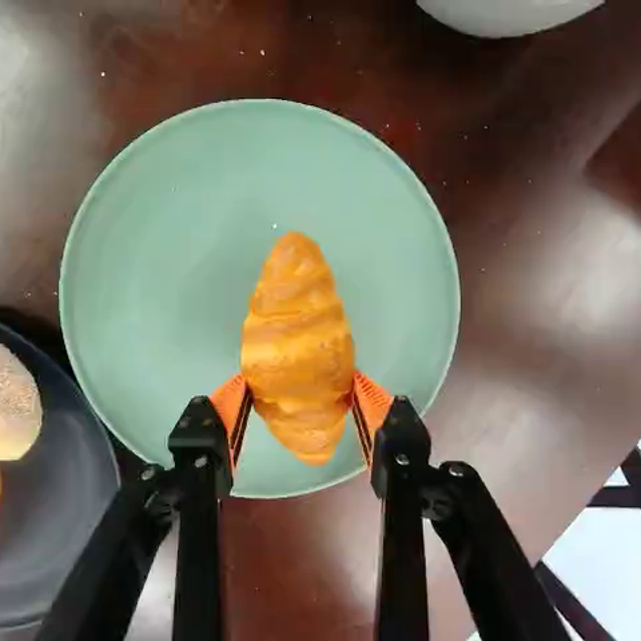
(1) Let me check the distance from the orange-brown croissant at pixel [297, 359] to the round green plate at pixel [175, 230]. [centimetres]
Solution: The Euclidean distance from the orange-brown croissant at pixel [297, 359] to the round green plate at pixel [175, 230] measures 11.3 cm.
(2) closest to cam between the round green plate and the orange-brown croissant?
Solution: The round green plate and the orange-brown croissant differ in depth, and the closer of them is the orange-brown croissant.
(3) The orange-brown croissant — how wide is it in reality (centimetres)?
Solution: The estimated width of the orange-brown croissant is 5.9 cm.
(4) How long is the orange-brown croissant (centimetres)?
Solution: Tip to tip, the orange-brown croissant measures about 12.5 cm.
